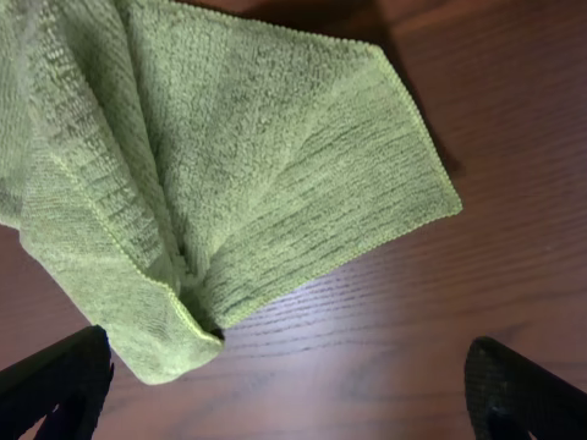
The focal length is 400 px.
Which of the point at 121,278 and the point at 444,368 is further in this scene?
the point at 444,368

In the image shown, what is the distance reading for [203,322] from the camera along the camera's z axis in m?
0.235

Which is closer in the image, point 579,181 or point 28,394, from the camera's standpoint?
point 28,394

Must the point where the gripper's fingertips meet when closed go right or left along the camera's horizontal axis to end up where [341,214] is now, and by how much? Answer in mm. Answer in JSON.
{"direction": "right", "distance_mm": 27}

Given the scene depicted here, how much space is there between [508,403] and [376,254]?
14.7 cm

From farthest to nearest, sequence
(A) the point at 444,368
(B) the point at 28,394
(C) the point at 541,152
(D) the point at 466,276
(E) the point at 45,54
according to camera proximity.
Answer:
(A) the point at 444,368, (D) the point at 466,276, (C) the point at 541,152, (E) the point at 45,54, (B) the point at 28,394

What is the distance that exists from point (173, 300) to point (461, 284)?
0.527 ft

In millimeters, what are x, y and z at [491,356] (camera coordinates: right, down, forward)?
(42, 29, 85)

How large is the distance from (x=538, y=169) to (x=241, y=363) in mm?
209

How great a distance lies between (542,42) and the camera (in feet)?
0.567

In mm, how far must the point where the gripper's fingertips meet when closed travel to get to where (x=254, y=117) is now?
106

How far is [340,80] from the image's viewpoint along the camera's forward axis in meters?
0.158

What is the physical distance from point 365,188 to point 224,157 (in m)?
0.074

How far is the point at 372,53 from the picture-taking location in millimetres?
159

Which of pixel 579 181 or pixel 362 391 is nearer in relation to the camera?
pixel 579 181

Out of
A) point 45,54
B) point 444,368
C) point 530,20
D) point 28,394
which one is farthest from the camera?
point 444,368

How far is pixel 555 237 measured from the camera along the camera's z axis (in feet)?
0.709

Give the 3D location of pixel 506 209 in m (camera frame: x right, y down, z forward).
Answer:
(0.112, -0.005, 0.209)

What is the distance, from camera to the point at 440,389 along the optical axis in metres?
0.270

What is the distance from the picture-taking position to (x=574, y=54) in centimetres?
17.5

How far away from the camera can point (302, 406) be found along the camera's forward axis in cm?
28.1

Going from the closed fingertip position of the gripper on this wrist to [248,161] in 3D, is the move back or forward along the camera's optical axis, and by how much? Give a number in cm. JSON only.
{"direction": "forward", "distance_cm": 7.9}

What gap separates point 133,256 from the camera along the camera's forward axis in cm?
17.1

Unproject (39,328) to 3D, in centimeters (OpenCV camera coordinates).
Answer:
(-16.5, 7.0, 25.3)

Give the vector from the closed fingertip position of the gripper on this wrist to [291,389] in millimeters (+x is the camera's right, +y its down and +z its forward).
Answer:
(1, 82, 178)

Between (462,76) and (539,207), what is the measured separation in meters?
0.083

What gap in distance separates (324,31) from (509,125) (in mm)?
98
